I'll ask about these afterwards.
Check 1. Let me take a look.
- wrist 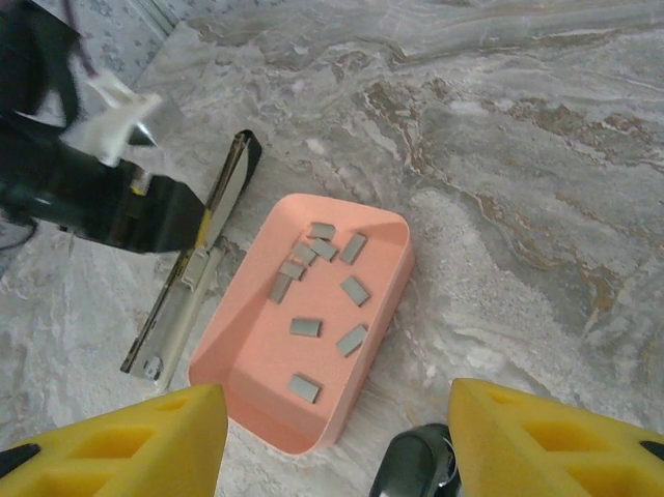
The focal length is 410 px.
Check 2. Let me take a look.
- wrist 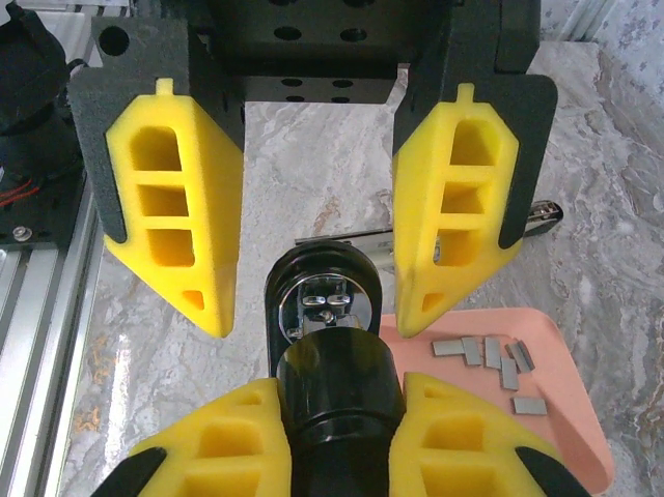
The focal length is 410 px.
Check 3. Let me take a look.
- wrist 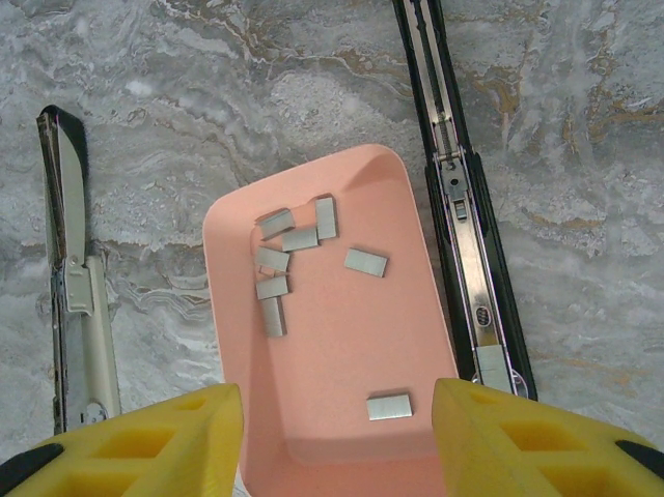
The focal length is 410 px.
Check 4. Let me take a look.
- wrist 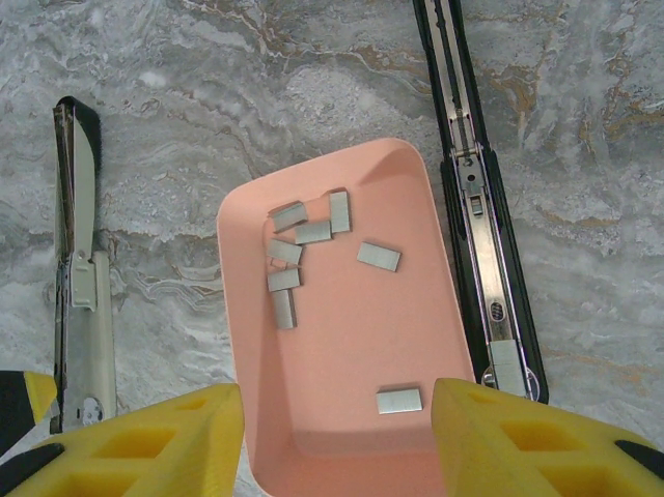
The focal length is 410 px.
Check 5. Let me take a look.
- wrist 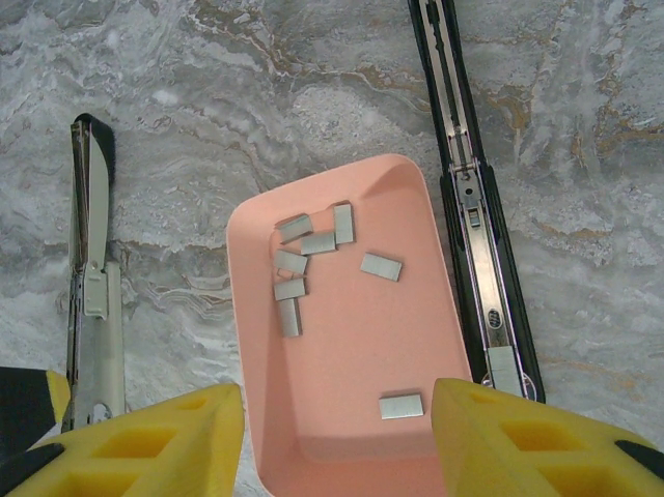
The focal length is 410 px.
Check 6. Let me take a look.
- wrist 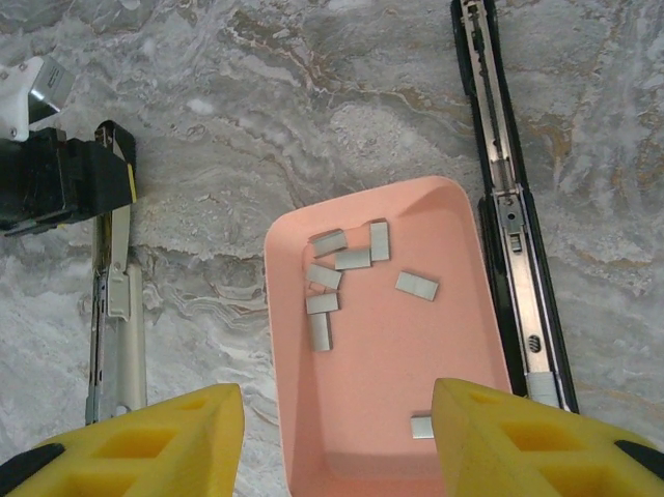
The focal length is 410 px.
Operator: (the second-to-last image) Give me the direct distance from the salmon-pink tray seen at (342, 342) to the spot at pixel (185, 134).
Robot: 8.8 inches
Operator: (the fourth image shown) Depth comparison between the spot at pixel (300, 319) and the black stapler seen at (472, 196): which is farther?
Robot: The spot at pixel (300, 319)
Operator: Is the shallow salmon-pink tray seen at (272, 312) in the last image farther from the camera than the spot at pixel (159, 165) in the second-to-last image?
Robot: No
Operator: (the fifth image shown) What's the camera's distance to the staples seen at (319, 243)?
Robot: 10.9 inches
